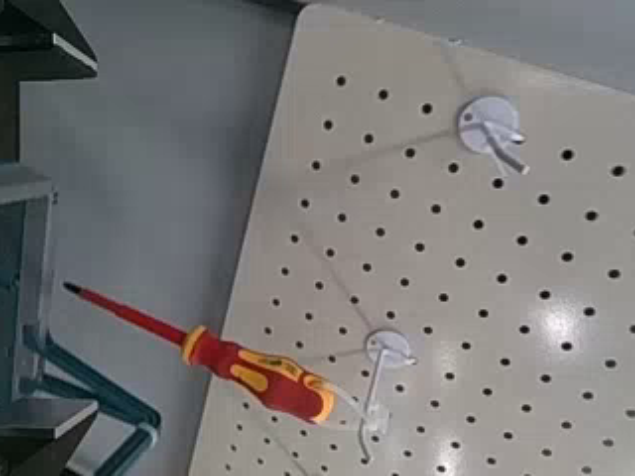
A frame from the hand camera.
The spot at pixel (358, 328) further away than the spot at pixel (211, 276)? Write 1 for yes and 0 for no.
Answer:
0
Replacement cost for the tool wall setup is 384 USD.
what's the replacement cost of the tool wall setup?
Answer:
The replacement cost is 384 USD.
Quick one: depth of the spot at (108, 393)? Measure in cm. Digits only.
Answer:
30.9
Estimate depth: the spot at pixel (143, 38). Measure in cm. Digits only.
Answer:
33.7
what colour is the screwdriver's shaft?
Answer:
The screwdriver's shaft is red.
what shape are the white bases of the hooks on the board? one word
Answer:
Round
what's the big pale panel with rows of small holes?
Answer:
It's a pegboard.
